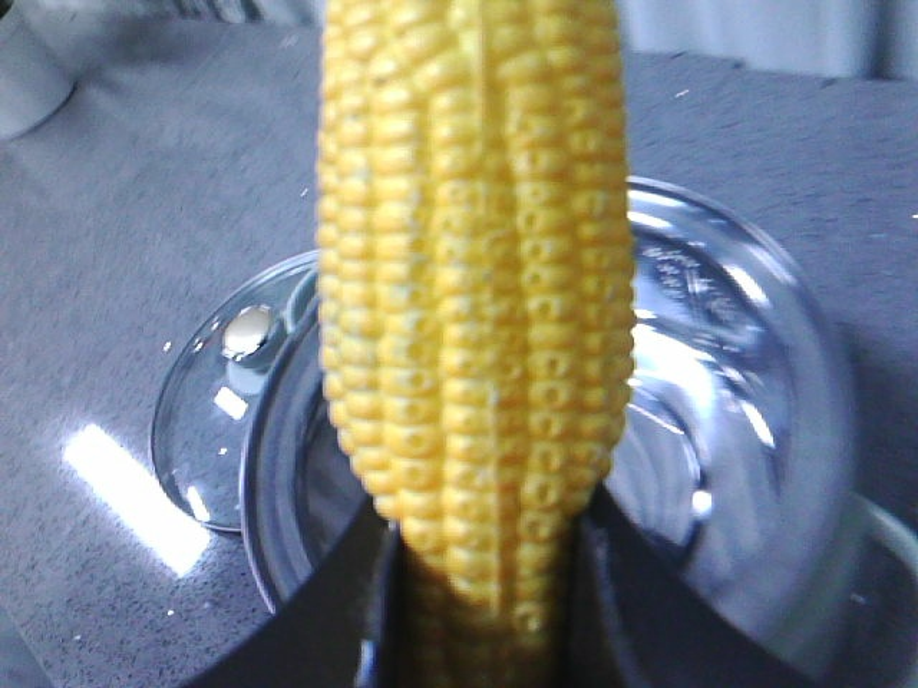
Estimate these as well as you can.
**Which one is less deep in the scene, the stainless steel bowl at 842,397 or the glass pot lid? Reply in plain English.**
The stainless steel bowl is the nearer one.

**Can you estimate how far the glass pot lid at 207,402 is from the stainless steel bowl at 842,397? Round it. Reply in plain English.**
43 cm

